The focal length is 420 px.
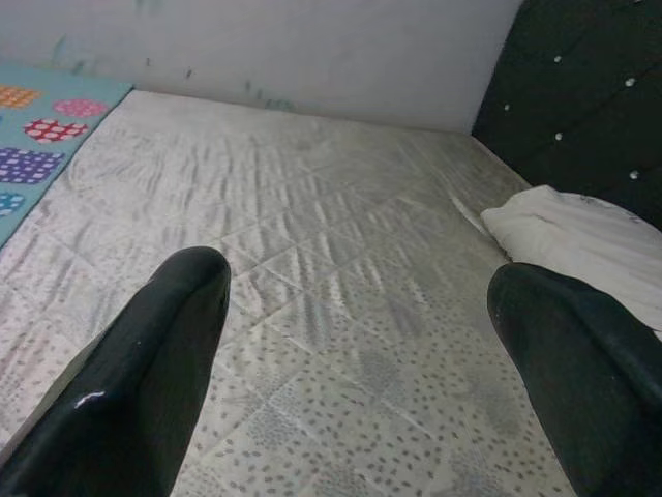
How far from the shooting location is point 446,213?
3.310ft

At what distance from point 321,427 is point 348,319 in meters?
0.186

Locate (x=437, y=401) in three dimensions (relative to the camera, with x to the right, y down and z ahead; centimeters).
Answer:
(13.0, 20.0, 54.9)

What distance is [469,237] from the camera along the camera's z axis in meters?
0.938

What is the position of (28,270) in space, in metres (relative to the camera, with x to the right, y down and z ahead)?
(-0.440, 0.031, 0.589)

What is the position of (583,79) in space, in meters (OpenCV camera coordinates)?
(0.648, -0.447, 1.101)

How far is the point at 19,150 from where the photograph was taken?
83.8cm

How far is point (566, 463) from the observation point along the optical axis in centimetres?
7.4

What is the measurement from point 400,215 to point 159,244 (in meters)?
0.513

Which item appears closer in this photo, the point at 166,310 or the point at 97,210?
the point at 166,310

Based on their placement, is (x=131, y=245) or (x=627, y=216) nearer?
(x=131, y=245)

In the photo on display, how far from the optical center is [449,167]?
1258mm

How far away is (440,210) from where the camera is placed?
3.322 feet

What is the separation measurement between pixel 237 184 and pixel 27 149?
427mm

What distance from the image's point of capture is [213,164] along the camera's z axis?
3.163 ft

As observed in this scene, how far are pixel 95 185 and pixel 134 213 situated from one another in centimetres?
12.6

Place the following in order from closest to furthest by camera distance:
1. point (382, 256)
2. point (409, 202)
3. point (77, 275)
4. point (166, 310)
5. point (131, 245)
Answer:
point (166, 310) → point (77, 275) → point (131, 245) → point (382, 256) → point (409, 202)

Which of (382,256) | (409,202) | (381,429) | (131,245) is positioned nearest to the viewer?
(381,429)

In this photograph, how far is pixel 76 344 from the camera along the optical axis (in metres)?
0.509

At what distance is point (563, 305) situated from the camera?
0.252 feet

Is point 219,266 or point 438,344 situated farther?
point 438,344

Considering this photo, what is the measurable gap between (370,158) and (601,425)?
1162mm

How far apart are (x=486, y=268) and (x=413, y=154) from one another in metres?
0.549
